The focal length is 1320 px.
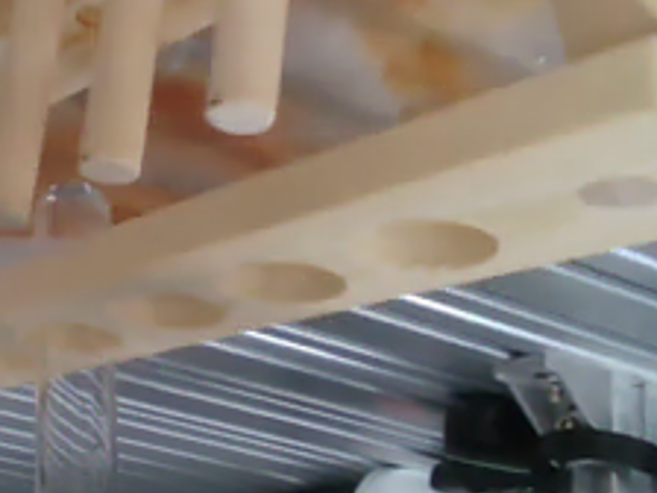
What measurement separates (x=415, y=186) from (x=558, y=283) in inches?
11.29

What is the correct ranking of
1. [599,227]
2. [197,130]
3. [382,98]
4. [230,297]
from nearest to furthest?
[599,227]
[230,297]
[382,98]
[197,130]

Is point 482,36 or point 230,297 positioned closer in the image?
point 230,297

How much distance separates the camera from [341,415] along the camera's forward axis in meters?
0.651

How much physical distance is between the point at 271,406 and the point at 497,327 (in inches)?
6.52

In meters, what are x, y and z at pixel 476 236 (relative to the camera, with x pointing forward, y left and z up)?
(0.198, -0.021, 0.001)

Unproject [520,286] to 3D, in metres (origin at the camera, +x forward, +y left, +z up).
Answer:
(0.465, -0.064, -0.014)

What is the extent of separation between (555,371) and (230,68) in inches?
14.85

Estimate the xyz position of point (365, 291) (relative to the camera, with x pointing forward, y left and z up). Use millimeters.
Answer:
(223, -6, -8)

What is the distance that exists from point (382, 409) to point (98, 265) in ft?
1.360

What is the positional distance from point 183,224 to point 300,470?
59.2 cm

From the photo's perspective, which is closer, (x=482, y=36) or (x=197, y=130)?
(x=482, y=36)

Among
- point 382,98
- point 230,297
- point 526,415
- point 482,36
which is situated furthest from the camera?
point 526,415

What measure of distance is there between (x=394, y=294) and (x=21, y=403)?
48.8cm

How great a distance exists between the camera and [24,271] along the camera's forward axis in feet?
0.812

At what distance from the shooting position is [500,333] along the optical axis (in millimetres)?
516

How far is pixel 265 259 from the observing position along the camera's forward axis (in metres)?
0.213

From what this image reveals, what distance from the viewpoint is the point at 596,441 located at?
536 millimetres

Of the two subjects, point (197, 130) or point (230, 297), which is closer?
point (230, 297)

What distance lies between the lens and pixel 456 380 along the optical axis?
1.906 ft

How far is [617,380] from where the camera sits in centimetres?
54.9

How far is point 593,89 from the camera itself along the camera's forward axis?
6.55 inches

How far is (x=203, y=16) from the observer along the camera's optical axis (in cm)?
28.2
